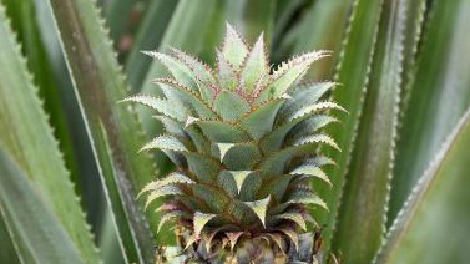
What's the z-distance of the pineapple crown at [238, 141] from the camera? Use cm. -> Roughly 65.1 cm
Given the point at [426, 102] and the point at [257, 237], return the one closer to the camera. -> The point at [257, 237]
distance from camera to the point at [369, 8]? Use cm. -> Roughly 78.6 cm
Compute the depth of the point at [458, 99] in camera coordinates. Use cm. -> Roughly 82.7 cm
